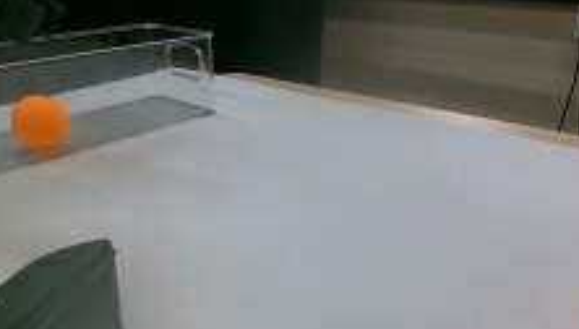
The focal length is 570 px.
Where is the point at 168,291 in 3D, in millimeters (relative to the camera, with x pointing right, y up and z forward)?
(-57, -60, 269)

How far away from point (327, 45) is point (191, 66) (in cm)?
156.1

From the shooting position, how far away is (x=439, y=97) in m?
1.78

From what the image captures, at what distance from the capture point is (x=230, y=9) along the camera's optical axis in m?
1.15

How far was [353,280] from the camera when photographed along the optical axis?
0.882ft

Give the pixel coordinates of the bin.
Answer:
(118, 48)

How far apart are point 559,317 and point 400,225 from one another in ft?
0.35

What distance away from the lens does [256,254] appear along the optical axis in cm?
29.6

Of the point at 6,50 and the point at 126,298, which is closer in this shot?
the point at 126,298

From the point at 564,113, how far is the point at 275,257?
4.833 ft

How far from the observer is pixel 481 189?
1.186ft

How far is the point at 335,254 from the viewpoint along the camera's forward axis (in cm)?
29.3

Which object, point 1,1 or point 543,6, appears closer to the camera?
point 1,1

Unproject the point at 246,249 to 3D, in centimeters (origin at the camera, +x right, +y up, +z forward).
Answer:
(-2.2, -4.6, 30.3)

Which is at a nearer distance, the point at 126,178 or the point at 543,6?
the point at 126,178

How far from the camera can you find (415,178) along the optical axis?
38.1 cm

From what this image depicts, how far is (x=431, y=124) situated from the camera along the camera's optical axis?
19.29 inches

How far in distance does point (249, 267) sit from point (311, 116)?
262mm
